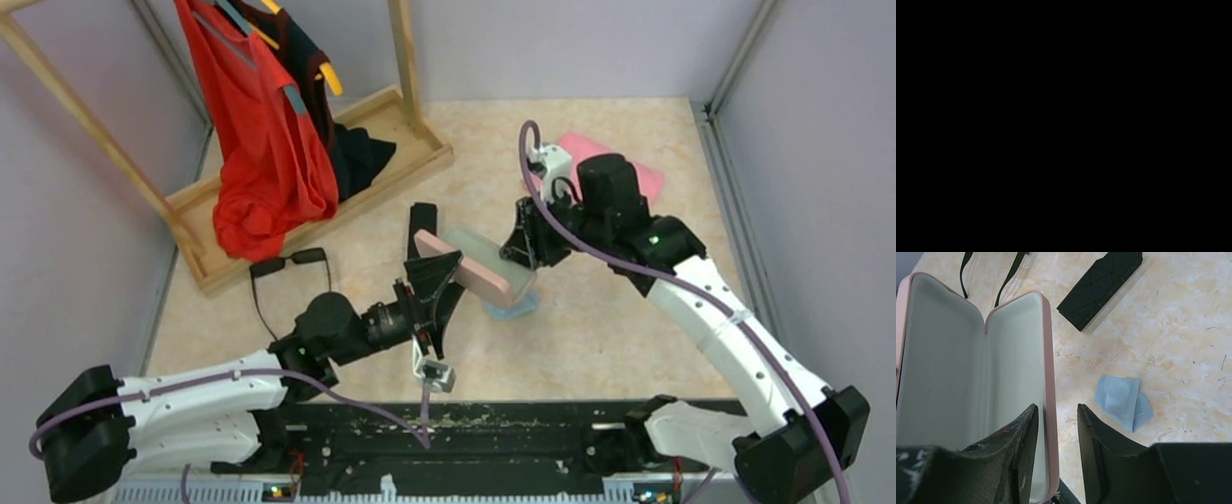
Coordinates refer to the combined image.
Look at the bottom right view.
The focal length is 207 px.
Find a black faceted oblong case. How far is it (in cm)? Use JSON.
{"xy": [1100, 286], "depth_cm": 34.8}
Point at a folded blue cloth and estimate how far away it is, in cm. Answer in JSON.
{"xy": [1121, 401], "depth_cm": 35.0}
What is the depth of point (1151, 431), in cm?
33.4
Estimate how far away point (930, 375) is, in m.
0.15
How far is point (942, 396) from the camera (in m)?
0.15
